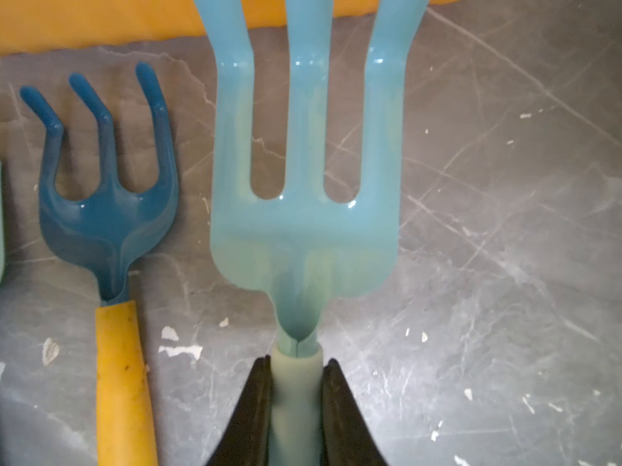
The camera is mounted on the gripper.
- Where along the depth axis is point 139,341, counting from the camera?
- about 13.1 cm
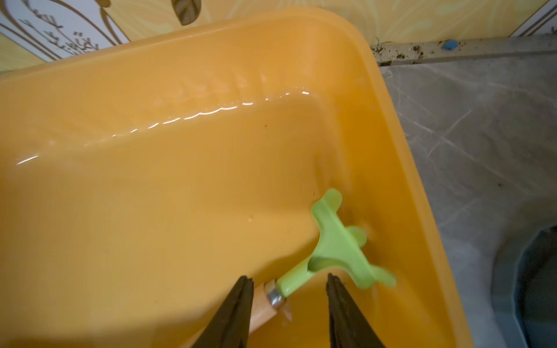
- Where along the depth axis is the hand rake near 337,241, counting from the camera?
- about 16.2 cm
